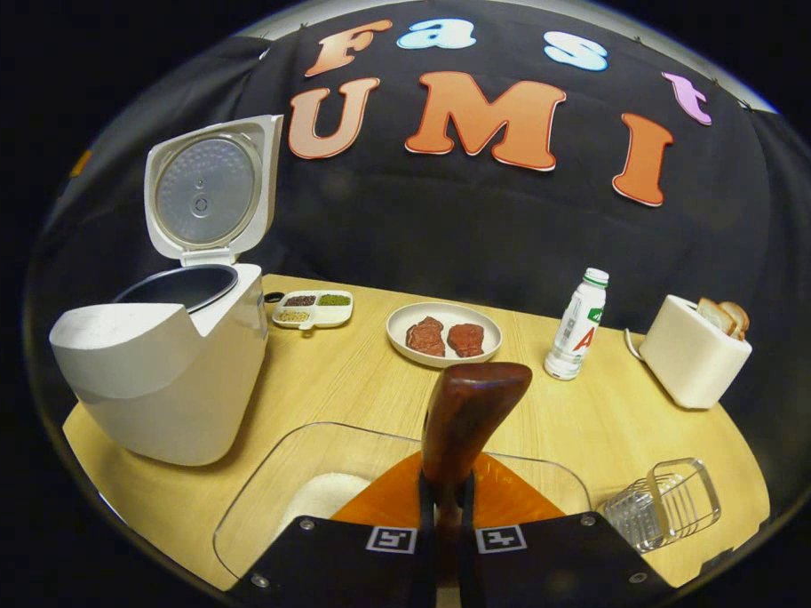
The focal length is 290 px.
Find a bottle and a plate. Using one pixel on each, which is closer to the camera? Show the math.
Bottle: pixel (585, 308), depth ≈ 38.4 cm
Plate: pixel (451, 314), depth ≈ 58.9 cm
Compare the depths: 38.4 < 58.9
Answer: bottle
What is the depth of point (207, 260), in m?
0.32
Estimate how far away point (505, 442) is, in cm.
31.0
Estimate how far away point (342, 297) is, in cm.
62.4
